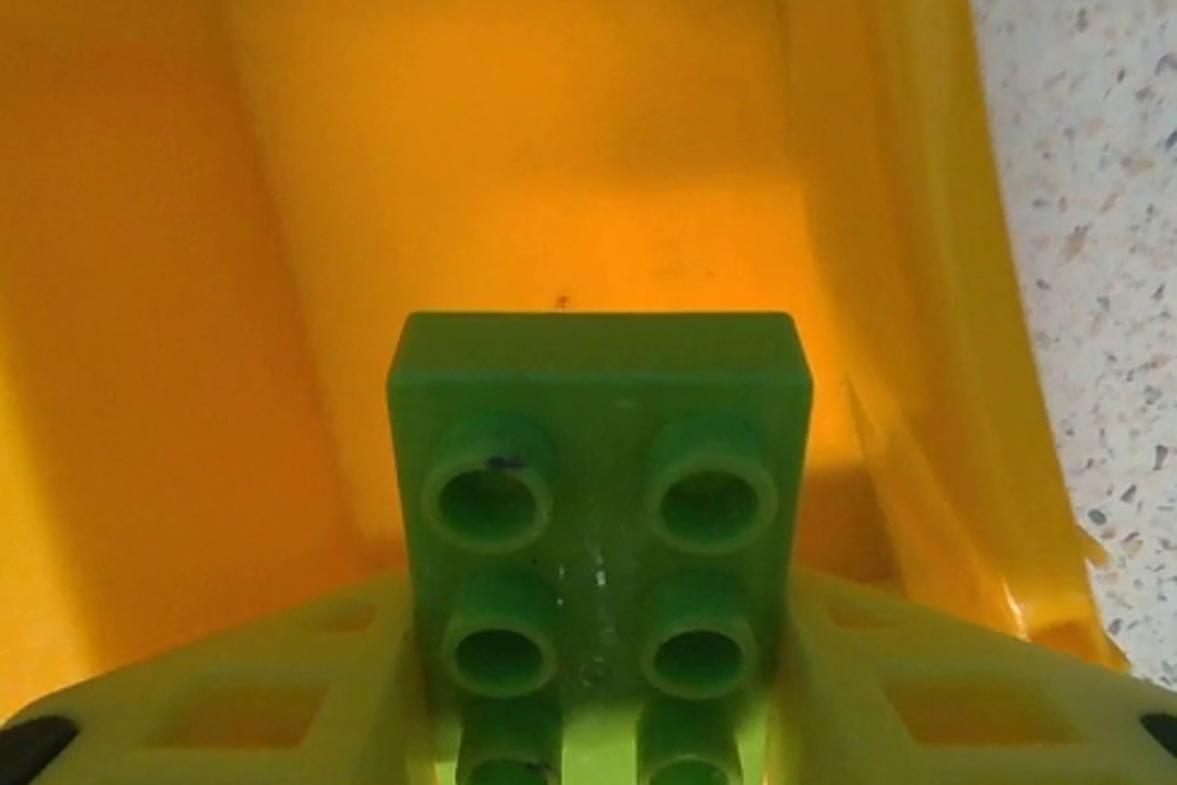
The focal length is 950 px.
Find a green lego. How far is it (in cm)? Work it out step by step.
Location: (599, 466)
Endpoints: (412, 574), (785, 574)
Size in pixels = 785 - 412 = 373 px
Real size ≈ 3.1 cm
Depth = focal length * real size / size in pixels = 950 * 3.1 / 373 = 7.9 cm
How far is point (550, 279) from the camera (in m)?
0.176
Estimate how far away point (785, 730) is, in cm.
7.9
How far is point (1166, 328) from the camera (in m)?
0.167
